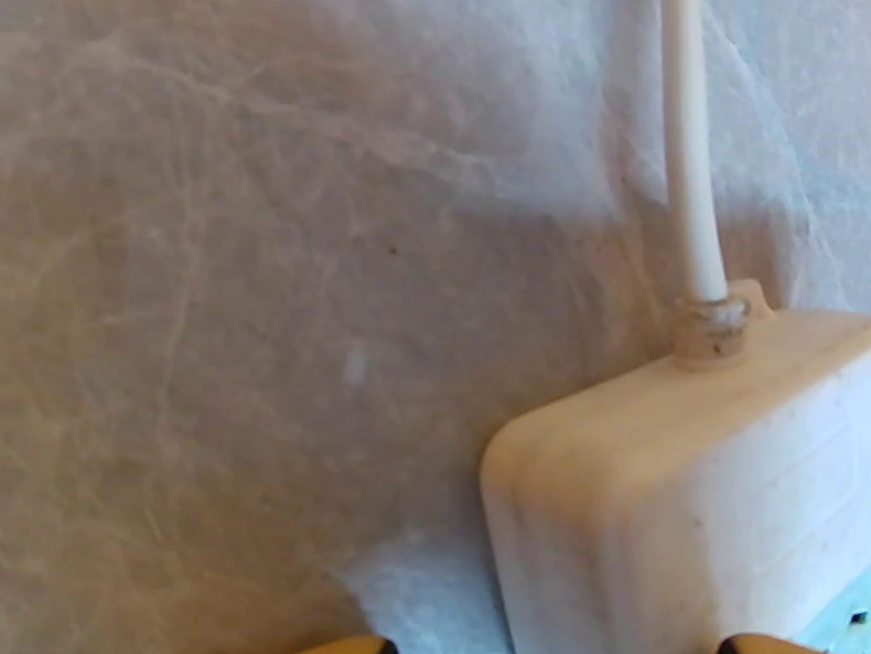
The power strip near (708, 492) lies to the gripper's right.
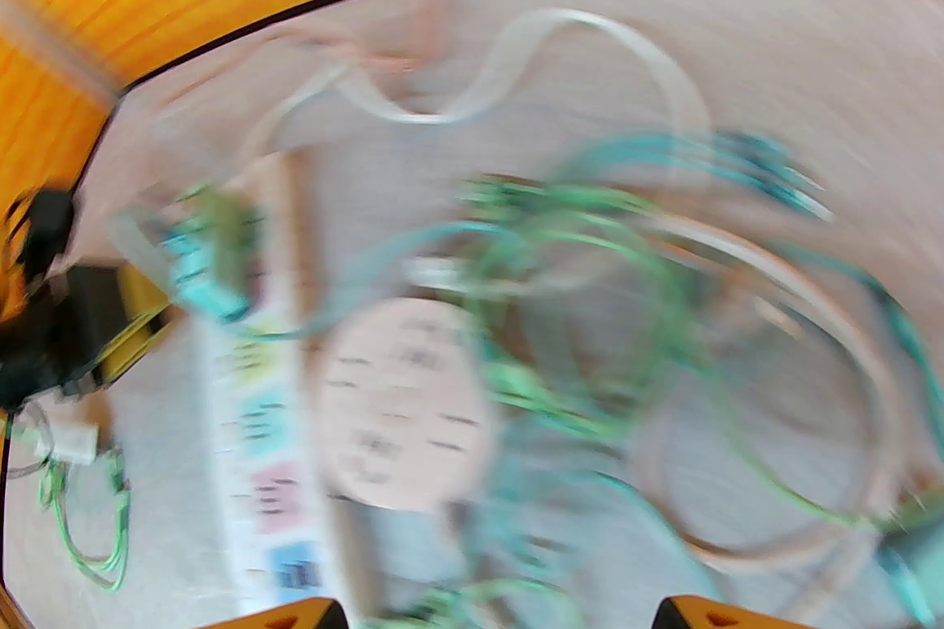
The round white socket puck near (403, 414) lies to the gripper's left.
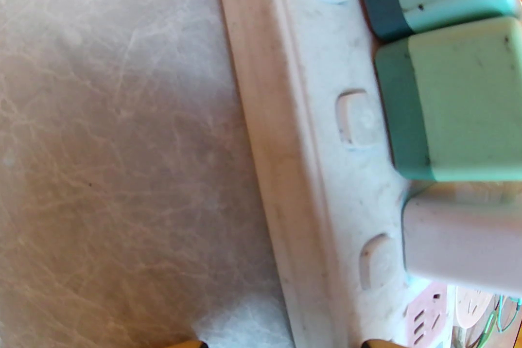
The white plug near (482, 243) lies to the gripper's right.
